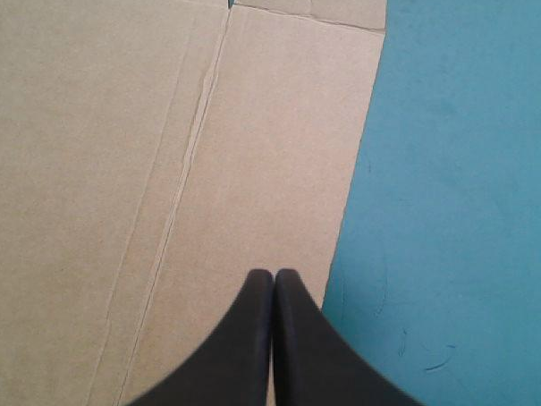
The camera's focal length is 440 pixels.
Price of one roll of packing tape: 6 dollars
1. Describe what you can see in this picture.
A large piece of brown cardboard with creases running along it covers much of the left and middle of the view. It lies on a blue surface that has a few dark marks. Two dark, pointed gripper fingers reach in from the bottom edge.
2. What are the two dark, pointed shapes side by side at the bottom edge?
They look like the fingers of the gripper.
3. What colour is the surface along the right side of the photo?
It is a teal blue.
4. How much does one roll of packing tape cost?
6 dollars
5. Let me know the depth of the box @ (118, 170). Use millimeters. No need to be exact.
277
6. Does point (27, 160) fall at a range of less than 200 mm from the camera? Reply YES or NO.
NO
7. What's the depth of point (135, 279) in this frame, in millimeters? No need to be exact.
266
